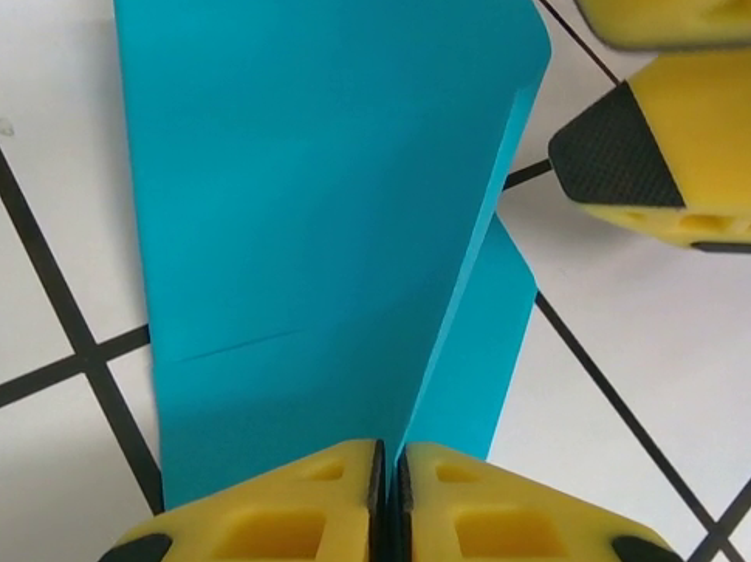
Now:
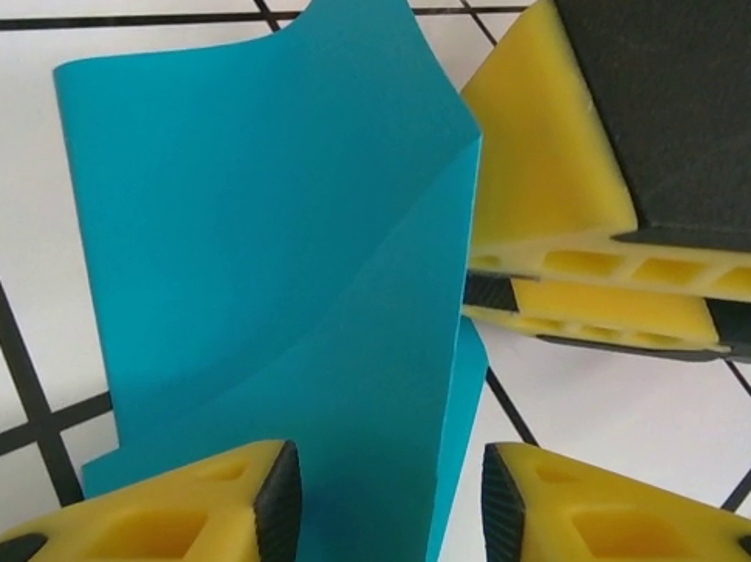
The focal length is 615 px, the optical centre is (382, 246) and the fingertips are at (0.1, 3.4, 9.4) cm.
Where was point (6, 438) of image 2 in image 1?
[54, 370]
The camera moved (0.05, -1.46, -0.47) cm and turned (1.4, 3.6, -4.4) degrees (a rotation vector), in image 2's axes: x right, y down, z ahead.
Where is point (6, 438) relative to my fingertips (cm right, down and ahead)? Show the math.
In image 1: (54, 370)
Lens distortion: small
Without the rotation = (54, 370) rotated by (-1.4, -3.6, 4.4) degrees = (-9, 362)
Disparity in y = 362 − 438 = -76 px
Pixels from centre = 362 − 246 = 116 px
Depth = (focal length × move down − pixels from centre × move ahead) / disparity = (615 × (-1.46) − 116 × (-0.47)) / (-76) = (-897.9 − (-54.52)) / (-76) = -843.38 / (-76) = 11.1 cm
Right of the camera = (x − centre x) × depth / focal length = (6 − 382) × 11.1 / 615 = -6.8 cm
Down from the camera = (y − centre y) × depth / focal length = (438 − 246) × 11.1 / 615 = 3.5 cm
Offset = (right, down, depth) − fingertips = (-6.8, 3.5, 11.1) − (0.1, 3.4, 9.4) = (-6.9, 0.1, 1.7) cm
Would the fingertips close on that exact spot? no
